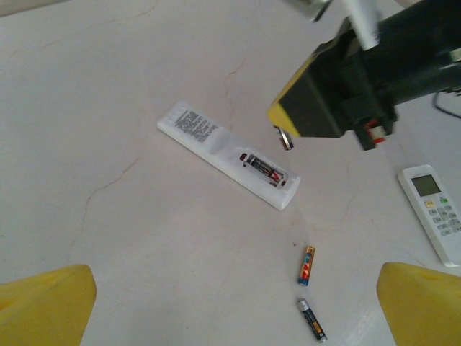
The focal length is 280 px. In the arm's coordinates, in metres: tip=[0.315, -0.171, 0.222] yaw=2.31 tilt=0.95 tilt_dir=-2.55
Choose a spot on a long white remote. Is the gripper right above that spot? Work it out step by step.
Long white remote: at (437, 213)
Spot straight below the gripper: (194, 307)
Gap right in the picture ≈ 0.302 m
Gap up in the picture ≈ 0.106 m
Picture right, in the arm's axes = (cos(yaw), sin(yaw)) = (cos(2.31), sin(2.31)) = (-0.674, 0.739)
Picture up, in the arm's axes = (-sin(yaw), cos(yaw)) = (-0.739, -0.674)
Move = gap right × picture right + gap up × picture up = 0.302 × (-0.674, 0.739) + 0.106 × (-0.739, -0.674) = (-0.282, 0.152) m
Target = tip + move = (0.315, -0.171) + (-0.282, 0.152) = (0.033, -0.019) m
Distance to move = √((-0.282)² + 0.152²) = 0.320 m
Lined up (within 0.02 m)? 0.320 ≥ 0.02, so no
